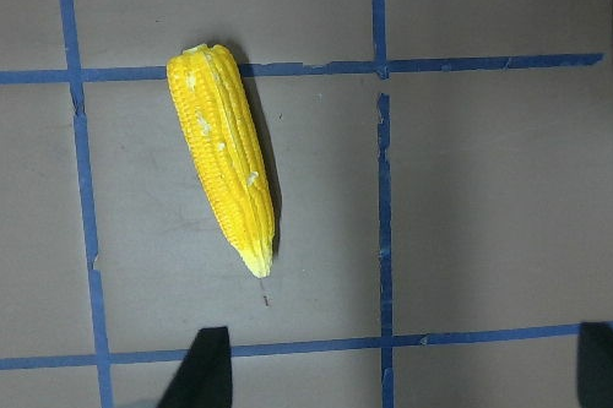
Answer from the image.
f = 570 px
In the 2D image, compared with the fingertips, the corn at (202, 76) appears higher.
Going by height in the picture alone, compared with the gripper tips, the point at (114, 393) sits lower.
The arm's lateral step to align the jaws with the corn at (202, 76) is 12.0 centimetres left.
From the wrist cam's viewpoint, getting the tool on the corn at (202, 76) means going up.
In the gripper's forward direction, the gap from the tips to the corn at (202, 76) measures 24.9 centimetres.
